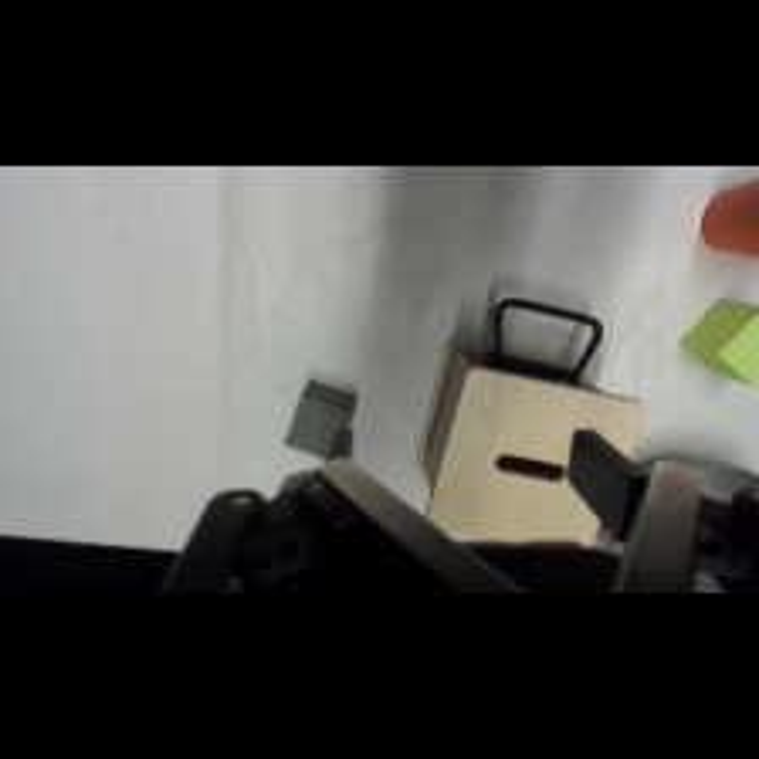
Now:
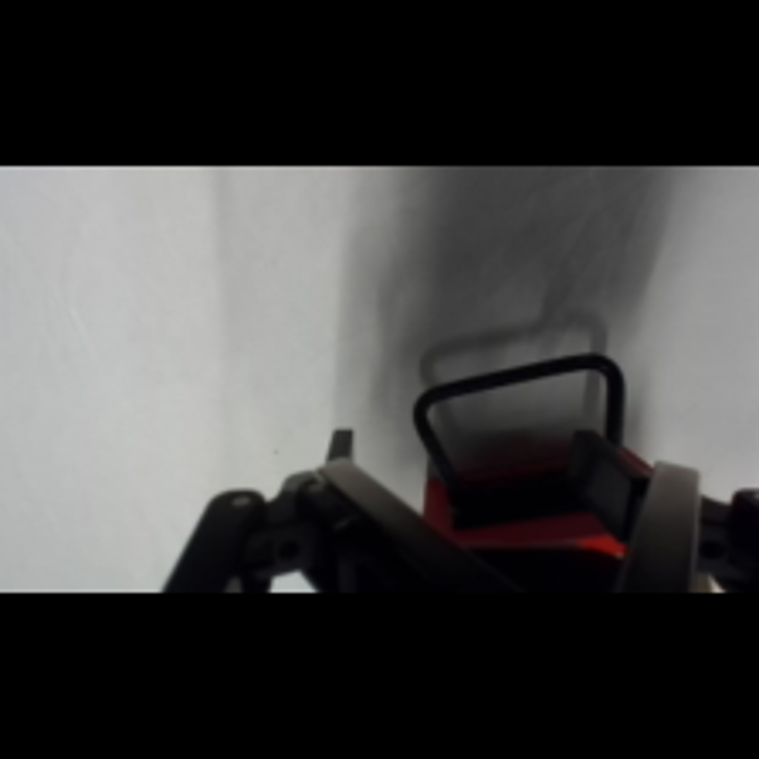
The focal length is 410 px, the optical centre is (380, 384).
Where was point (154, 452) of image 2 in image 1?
[258, 199]
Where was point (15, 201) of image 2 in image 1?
out of view
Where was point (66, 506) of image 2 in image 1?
[185, 245]
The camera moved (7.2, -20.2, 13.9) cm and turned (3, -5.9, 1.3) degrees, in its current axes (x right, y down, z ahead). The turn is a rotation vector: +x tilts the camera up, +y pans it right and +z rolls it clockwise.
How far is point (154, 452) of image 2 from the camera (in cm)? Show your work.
Match in image 1: (258, 199)
Lens distortion: small
Corrected for the turn = (258, 199) rotated by (-3, 5.9, -1.3) degrees = (301, 231)
Shift in y = 231 - 452 = -221 px
Pixels from centre = 231 - 384 = -153 px
Depth = (focal length * move down - pixels from centre * move ahead) / shift = (410 * (-20.2) - (-153) * 13.9) / (-221) = (-8282 - (-2126.7)) / (-221) = -6155.3 / (-221) = 27.9 cm
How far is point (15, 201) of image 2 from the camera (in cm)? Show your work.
Match in image 1: out of view, so can't triangulate
Depth by eye ~ 24.5 cm
